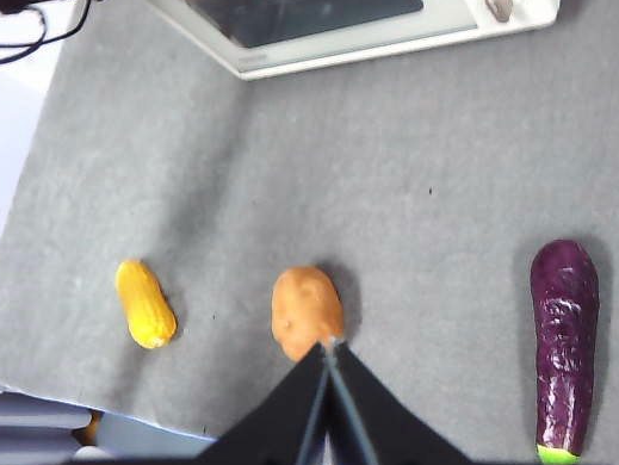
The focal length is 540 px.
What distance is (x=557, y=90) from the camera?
0.453 m

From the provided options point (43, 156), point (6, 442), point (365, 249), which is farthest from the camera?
point (6, 442)

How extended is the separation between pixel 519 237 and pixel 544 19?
0.182 meters

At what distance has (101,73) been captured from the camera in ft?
3.001

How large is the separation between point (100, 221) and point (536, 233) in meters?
0.596

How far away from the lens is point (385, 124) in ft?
1.792

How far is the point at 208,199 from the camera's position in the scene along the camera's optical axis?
666mm

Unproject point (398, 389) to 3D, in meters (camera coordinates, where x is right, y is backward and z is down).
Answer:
(0.076, -0.451, 0.134)

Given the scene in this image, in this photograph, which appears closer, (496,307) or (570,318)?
(570,318)

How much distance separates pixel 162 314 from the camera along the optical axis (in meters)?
0.616

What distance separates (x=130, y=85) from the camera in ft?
2.793

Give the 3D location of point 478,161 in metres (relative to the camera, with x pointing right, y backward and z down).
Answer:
(0.150, -0.474, -0.063)

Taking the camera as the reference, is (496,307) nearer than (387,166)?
Yes

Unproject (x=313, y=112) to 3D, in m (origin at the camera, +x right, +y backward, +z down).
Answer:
(0.004, -0.611, -0.135)

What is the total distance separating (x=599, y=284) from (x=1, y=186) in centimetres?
161.6

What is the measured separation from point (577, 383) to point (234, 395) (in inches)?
13.08

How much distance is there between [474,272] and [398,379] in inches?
4.40

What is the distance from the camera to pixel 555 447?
347mm

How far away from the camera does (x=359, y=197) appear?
21.14 inches

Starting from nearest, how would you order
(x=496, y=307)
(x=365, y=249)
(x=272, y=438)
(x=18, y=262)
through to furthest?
(x=272, y=438) < (x=496, y=307) < (x=365, y=249) < (x=18, y=262)

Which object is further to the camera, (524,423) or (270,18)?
(270,18)

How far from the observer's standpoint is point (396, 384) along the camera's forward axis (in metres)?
0.454

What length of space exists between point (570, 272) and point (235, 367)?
1.125 ft
